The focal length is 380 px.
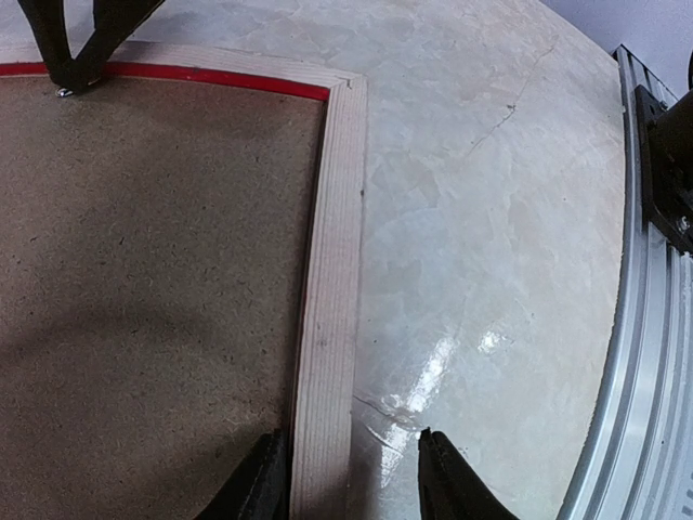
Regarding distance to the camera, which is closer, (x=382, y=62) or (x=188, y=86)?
(x=188, y=86)

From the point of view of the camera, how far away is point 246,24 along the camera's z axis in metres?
0.170

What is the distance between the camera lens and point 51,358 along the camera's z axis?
0.291ft

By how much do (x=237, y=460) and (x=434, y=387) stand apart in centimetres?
6.8

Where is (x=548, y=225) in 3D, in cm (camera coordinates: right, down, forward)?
(9.6, -1.7, 16.6)

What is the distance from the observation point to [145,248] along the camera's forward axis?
109mm

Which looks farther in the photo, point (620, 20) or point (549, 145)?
point (620, 20)

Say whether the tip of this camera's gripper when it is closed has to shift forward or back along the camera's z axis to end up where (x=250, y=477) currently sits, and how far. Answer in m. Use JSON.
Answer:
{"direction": "back", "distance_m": 0.024}

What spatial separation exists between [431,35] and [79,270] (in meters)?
0.224

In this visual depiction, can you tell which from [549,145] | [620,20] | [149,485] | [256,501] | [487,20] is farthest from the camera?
[620,20]

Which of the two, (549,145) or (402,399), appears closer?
(402,399)

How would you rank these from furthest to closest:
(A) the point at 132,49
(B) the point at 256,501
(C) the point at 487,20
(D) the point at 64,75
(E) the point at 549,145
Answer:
(C) the point at 487,20 > (E) the point at 549,145 > (A) the point at 132,49 > (D) the point at 64,75 > (B) the point at 256,501

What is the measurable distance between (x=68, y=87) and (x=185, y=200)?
7.7cm

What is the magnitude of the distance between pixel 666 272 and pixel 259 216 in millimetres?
243

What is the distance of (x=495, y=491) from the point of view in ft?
0.369

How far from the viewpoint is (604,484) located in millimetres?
122

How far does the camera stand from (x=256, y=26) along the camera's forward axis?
17.1 centimetres

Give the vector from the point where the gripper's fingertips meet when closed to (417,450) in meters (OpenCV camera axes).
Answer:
(0.021, 0.011, 0.018)

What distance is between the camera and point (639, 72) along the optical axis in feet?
1.077

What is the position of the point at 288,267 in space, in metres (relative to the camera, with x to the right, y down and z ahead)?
(-0.018, 0.002, 0.119)

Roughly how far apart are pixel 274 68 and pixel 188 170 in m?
0.059

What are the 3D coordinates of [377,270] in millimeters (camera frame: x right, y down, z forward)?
(10, 3, 133)

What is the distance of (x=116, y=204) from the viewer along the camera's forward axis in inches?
4.36

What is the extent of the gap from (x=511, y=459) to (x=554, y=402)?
3.1cm

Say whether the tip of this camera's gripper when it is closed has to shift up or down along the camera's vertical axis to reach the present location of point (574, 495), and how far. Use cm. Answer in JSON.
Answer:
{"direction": "down", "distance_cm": 4.6}

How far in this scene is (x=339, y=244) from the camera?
0.406 feet

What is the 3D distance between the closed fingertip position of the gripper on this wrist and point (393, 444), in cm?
2.3
